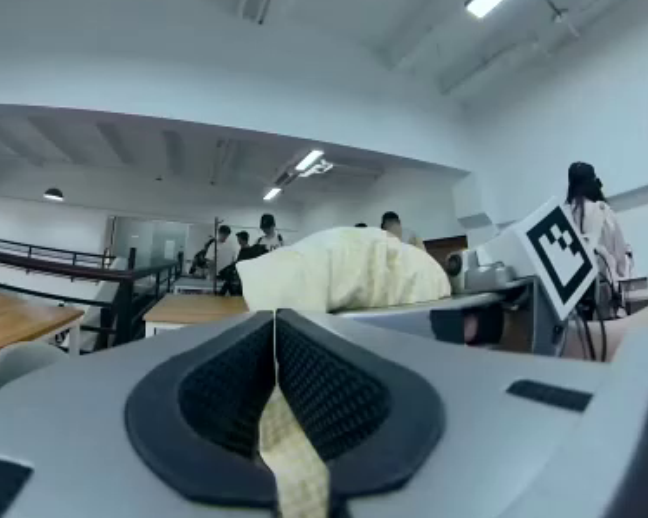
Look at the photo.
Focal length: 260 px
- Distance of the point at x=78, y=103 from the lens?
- That's 113.0 centimeters.
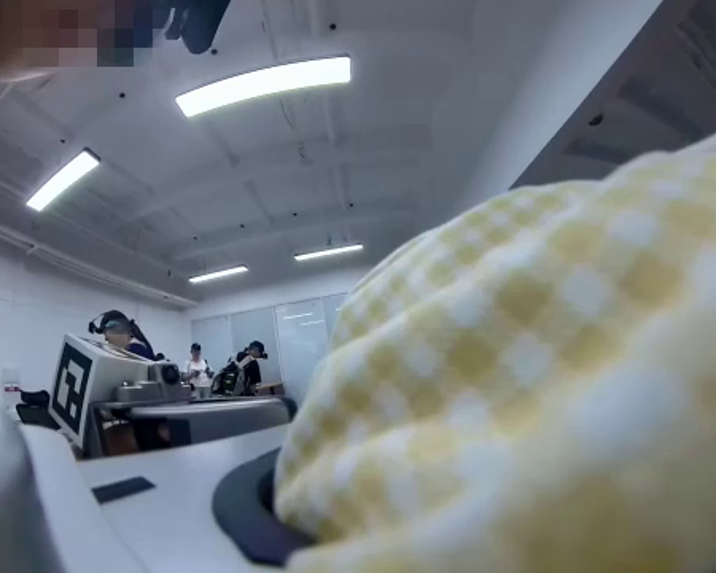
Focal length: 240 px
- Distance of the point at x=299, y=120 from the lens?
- That's 251.6 centimeters.
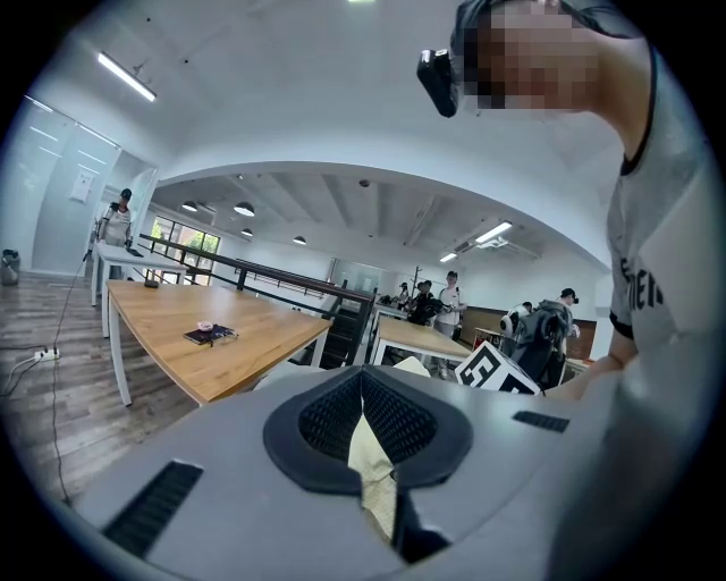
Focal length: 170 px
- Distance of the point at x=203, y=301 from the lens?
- That's 75.1 centimeters.
